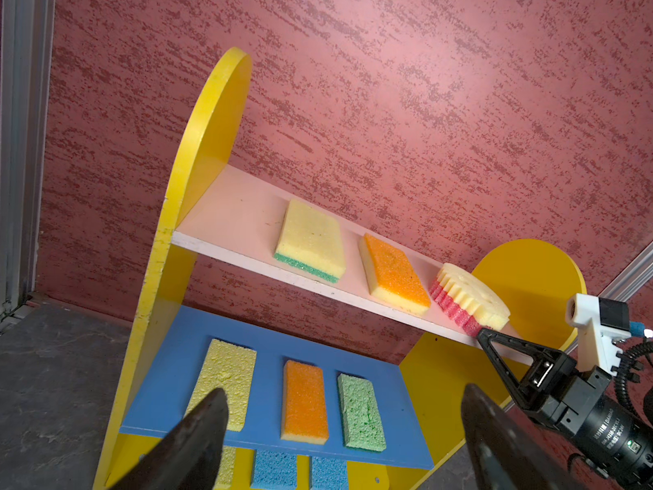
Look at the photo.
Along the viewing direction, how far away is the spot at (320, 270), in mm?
275 mm
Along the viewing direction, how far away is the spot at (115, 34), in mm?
400 mm
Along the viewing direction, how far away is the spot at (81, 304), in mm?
604 mm
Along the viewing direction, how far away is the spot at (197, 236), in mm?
243 mm
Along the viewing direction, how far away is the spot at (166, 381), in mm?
401 mm
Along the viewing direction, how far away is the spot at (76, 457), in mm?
415 mm
